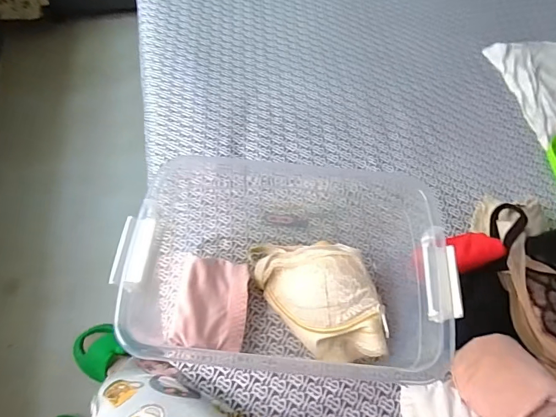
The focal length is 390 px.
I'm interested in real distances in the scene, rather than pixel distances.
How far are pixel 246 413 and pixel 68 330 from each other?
78.1 centimetres

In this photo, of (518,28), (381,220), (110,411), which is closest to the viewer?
(110,411)

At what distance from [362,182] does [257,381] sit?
1.196ft

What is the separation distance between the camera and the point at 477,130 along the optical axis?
0.764m

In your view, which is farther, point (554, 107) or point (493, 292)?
point (554, 107)

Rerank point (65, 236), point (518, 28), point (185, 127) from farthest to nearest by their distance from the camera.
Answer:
point (65, 236) → point (518, 28) → point (185, 127)

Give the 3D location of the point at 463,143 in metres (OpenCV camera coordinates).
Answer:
(0.352, -0.123, 0.745)

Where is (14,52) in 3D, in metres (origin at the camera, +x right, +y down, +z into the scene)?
(-1.029, -0.610, 1.532)

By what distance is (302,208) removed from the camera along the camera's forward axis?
0.652 m

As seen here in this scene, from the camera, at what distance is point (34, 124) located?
134.3 cm

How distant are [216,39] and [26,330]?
0.877 metres

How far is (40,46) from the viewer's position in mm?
1572

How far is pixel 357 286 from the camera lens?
0.495 metres

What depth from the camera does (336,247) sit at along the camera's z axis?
54.0 centimetres

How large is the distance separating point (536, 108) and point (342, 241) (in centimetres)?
50.8

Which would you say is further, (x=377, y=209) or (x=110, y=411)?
(x=377, y=209)

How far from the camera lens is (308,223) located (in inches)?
25.03

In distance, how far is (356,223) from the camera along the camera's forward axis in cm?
64.4

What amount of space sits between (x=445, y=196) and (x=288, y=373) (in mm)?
400

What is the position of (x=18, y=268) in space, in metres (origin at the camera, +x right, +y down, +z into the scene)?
(-0.697, 0.161, 1.055)

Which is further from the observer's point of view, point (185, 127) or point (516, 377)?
point (185, 127)

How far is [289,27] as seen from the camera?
0.886 m

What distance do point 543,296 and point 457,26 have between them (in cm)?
69.4
